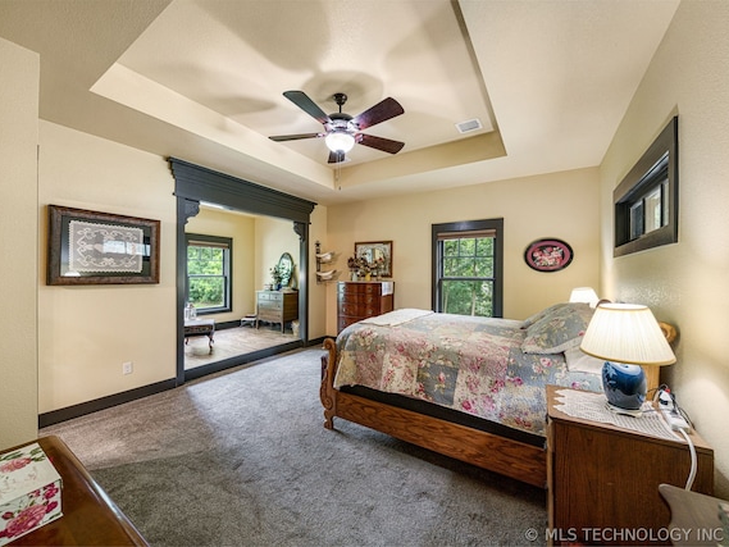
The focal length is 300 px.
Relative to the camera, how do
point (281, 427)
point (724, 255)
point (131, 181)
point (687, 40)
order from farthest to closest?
point (131, 181) > point (281, 427) > point (687, 40) > point (724, 255)

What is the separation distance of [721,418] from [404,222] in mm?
4104

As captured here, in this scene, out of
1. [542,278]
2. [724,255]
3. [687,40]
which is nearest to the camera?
[724,255]

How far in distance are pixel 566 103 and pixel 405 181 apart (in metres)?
2.11

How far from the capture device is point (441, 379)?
6.72ft

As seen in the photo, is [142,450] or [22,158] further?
[142,450]

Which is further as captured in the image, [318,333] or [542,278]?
[318,333]

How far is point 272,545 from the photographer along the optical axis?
1.49 metres

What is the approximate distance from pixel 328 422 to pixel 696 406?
2238mm

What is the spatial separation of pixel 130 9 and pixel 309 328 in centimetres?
446

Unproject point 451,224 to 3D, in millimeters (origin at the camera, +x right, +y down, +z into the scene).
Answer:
(1291, -725, 4489)

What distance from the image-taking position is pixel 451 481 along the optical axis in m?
1.95

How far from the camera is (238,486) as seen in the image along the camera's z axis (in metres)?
1.89

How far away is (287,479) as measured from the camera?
195 centimetres

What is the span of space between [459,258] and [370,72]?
9.59 feet

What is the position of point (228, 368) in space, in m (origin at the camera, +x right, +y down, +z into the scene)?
(-1.86, 1.29, 4.11)

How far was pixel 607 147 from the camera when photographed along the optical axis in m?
3.08

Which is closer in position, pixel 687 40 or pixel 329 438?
pixel 687 40

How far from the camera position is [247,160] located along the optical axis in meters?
3.39

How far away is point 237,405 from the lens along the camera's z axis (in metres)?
3.00

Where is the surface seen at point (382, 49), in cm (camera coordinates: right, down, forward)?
(12, -156, 210)

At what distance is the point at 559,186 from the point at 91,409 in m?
5.61

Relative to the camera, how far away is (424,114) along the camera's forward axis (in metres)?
2.99
